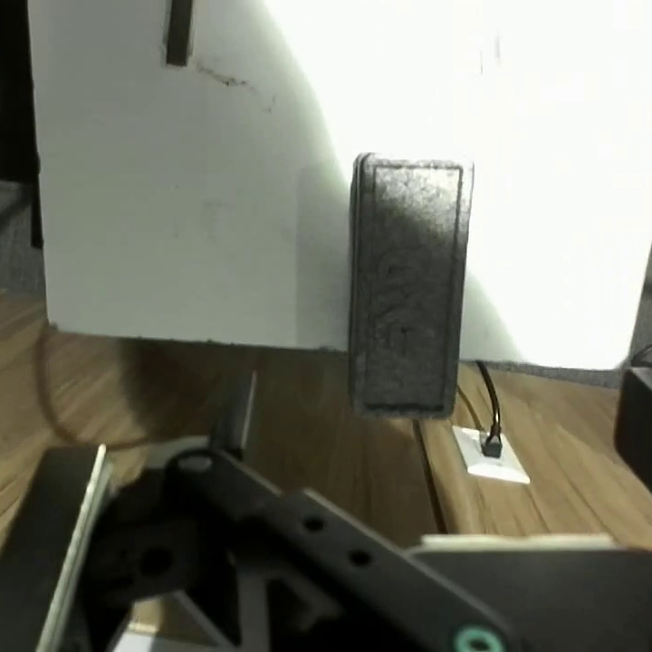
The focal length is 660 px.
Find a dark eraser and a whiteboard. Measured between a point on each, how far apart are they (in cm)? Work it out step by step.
Dark eraser: pixel (409, 193), depth ≈ 31.0 cm
Whiteboard: pixel (200, 152), depth ≈ 32.1 cm
Difference in the image plane ≈ 10.2 cm
Depth difference = 32.1 − 31.0 = 1.1 cm
Distance = √(difference in the image plane² + depth difference²) = √(10.2² + 1.1²) = 10.3 cm
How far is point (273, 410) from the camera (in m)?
1.00
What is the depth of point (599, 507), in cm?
86.7
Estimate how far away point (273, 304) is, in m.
0.34
